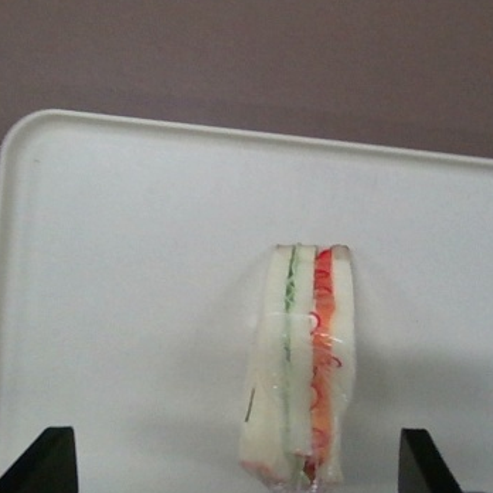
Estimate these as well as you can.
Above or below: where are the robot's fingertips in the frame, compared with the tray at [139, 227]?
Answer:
below
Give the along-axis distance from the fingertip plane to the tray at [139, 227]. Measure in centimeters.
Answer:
18.3 cm
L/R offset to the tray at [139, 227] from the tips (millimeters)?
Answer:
75 mm left
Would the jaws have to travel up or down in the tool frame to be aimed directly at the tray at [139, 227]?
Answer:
up
